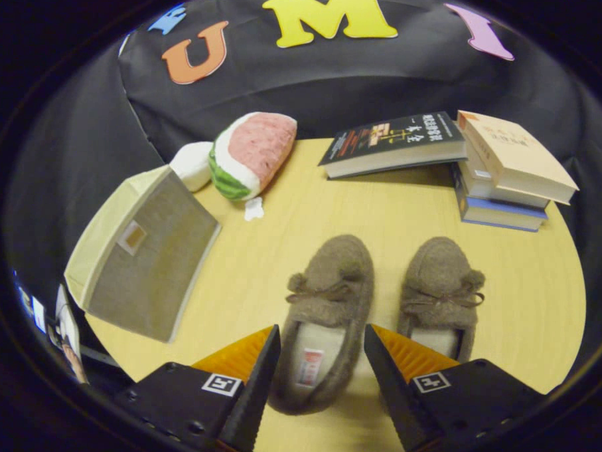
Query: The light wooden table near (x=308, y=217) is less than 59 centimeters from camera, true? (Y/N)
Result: Y
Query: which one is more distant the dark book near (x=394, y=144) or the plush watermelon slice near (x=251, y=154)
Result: the plush watermelon slice
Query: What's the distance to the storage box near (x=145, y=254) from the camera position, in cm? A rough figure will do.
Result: 25 centimeters
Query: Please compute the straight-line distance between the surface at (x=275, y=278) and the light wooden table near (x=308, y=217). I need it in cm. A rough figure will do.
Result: 13 centimeters
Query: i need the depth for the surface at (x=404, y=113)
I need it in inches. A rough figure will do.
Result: 20 inches
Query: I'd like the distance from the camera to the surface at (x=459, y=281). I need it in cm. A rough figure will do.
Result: 15 centimeters
